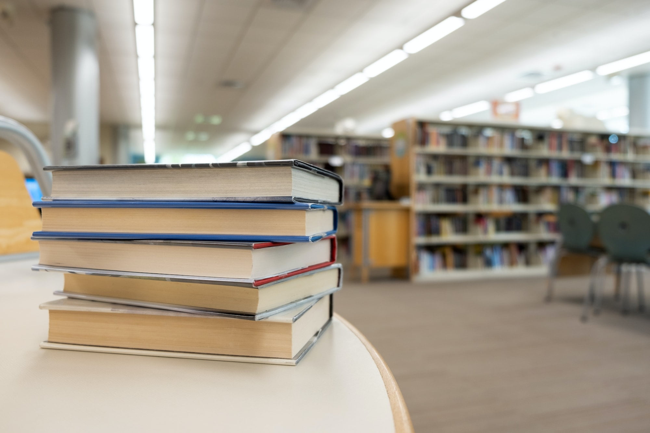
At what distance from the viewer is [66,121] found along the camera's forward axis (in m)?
4.51

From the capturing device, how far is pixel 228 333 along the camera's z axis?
0.41 meters

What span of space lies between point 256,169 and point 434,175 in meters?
4.79

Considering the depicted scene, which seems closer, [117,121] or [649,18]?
[649,18]

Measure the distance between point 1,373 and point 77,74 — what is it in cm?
510

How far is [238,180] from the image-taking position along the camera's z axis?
0.41 meters

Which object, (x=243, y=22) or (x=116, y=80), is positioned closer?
(x=243, y=22)

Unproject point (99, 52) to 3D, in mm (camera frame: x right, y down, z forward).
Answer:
(-3164, -2312, 5988)

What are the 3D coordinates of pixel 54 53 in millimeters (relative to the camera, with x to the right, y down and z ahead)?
(-2908, -1753, 4578)

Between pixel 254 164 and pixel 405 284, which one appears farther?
pixel 405 284

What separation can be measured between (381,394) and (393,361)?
1.95 m

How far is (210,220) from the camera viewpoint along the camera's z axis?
414 millimetres

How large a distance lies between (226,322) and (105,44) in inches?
253

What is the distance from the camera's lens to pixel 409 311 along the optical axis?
10.9ft

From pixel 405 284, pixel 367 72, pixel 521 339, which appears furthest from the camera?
pixel 367 72

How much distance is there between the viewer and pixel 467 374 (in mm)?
2018

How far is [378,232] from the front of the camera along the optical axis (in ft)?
15.3

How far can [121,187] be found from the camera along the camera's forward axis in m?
0.45

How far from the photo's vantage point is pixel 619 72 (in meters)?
6.86

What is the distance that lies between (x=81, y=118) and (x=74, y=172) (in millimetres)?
4842

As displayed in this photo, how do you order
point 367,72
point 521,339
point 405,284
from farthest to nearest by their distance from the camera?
1. point 367,72
2. point 405,284
3. point 521,339

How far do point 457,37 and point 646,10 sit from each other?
2036 mm

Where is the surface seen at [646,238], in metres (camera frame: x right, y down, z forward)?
(2.09, 0.14, 2.77)
